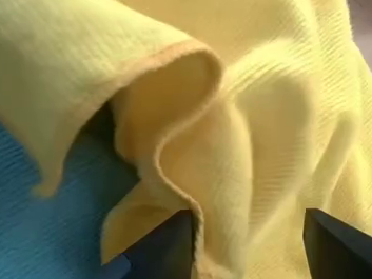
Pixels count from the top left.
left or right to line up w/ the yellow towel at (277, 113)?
Right

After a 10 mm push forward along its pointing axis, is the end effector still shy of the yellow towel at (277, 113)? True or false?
True

